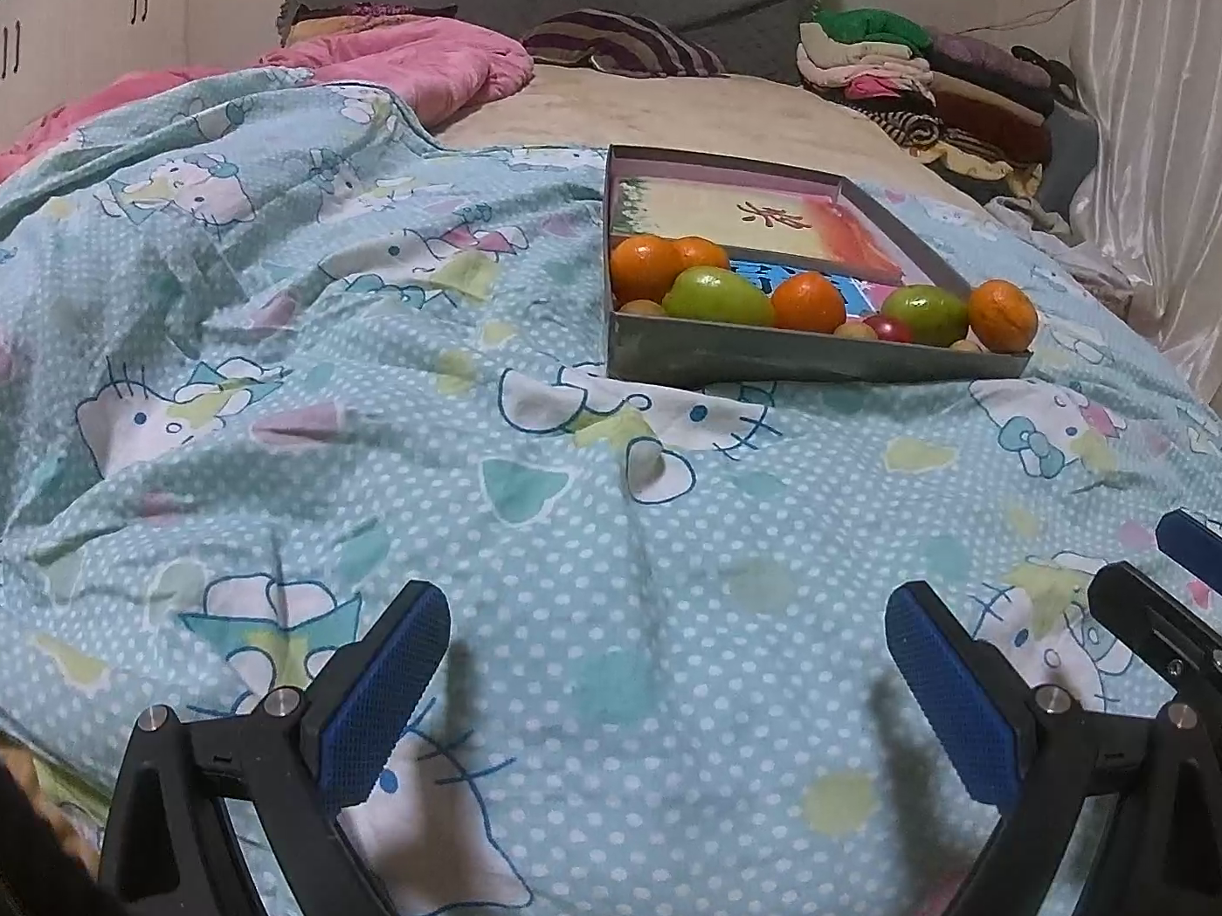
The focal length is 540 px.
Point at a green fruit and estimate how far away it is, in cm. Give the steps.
Pixel: (703, 292)
Edges: (671, 289), (770, 301)
Apparent size = √((770 − 671)² + (301 − 289)²) = 100 px
Real size ≈ 4.4 cm
Distance from the camera = focal length × real size / apparent size = 540 × 4.4 / 100 = 23.8 cm
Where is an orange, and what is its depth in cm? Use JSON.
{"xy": [1004, 320], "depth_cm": 23.1}
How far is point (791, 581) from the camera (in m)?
0.161
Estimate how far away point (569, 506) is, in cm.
16.0
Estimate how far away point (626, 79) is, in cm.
115.1
